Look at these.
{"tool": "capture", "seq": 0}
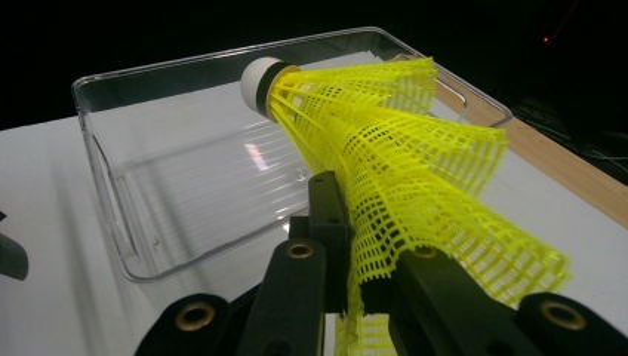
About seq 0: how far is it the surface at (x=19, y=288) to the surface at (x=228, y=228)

Roughly 0.122 m in a straight line.

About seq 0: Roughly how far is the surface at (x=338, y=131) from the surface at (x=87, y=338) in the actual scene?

Around 0.181 m.

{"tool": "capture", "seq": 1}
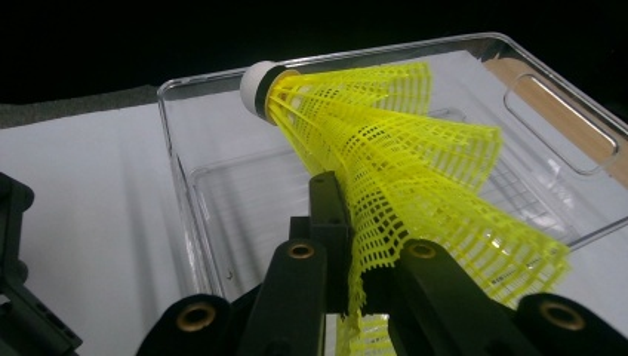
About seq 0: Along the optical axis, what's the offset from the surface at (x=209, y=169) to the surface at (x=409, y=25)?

1.022 m farther.

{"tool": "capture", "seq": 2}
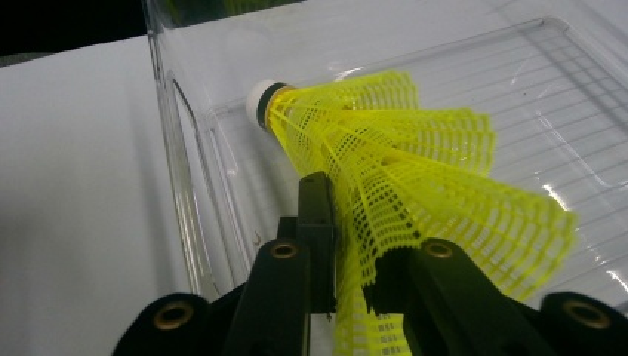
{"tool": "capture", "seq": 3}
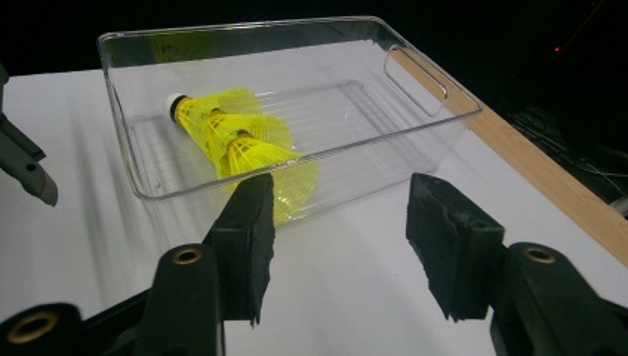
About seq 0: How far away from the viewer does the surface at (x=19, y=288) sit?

0.186 m from the camera.

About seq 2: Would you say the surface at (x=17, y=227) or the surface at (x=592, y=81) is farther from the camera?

The surface at (x=592, y=81).

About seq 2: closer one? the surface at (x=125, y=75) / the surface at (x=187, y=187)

Should be the surface at (x=187, y=187).

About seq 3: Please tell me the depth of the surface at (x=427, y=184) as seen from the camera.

Its depth is about 0.087 m.

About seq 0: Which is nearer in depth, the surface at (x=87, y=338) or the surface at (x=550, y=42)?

The surface at (x=87, y=338) is closer.

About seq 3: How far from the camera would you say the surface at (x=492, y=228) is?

Roughly 0.069 m.

